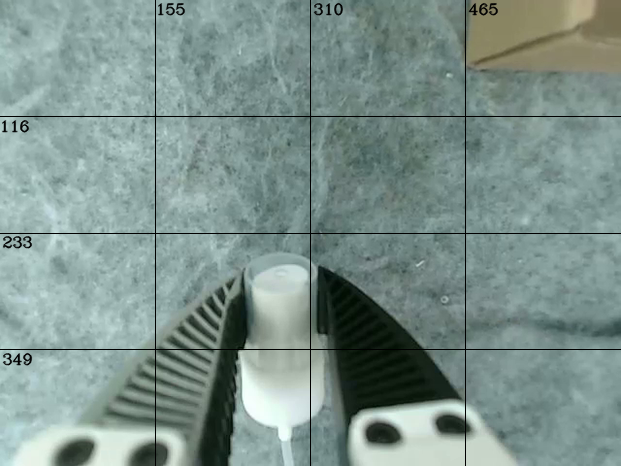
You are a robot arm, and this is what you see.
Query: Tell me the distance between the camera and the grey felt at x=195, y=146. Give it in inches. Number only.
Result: 5.6
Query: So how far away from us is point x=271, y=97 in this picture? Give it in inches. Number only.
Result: 5.5
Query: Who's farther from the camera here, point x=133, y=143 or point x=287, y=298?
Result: point x=133, y=143
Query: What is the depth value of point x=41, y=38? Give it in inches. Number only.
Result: 5.3
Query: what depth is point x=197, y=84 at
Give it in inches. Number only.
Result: 5.4
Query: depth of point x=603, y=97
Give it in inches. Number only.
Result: 5.6
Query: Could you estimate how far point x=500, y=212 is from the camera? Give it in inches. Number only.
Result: 5.8
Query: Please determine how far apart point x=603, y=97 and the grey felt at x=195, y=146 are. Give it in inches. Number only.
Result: 5.3
